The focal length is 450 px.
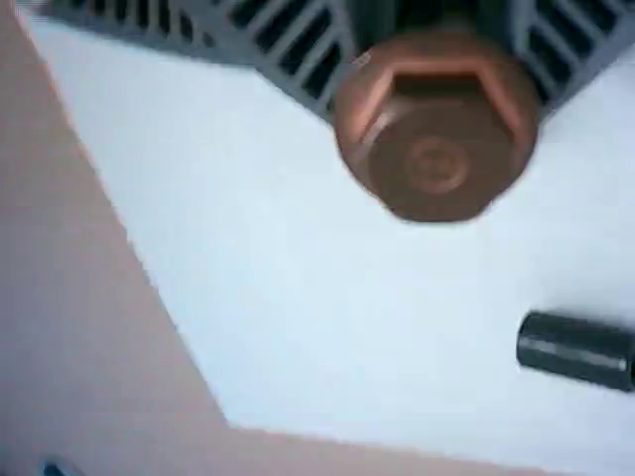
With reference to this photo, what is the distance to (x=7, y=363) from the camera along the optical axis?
18.3cm

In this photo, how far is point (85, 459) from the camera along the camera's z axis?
0.580ft

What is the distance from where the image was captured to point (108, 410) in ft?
0.626

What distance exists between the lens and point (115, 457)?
18.2 centimetres

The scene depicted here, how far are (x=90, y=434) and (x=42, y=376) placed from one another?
3.2 centimetres

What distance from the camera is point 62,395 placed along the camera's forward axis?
7.33 inches

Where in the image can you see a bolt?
(437, 128)

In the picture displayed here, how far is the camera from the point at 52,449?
0.571 feet

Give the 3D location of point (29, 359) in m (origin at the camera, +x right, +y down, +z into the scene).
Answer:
(-0.120, 0.051, 0.188)

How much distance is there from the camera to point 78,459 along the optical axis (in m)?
0.176

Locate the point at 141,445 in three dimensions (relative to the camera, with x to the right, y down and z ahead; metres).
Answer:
(-0.074, 0.087, 0.189)

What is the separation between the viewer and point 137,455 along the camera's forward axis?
18.6cm
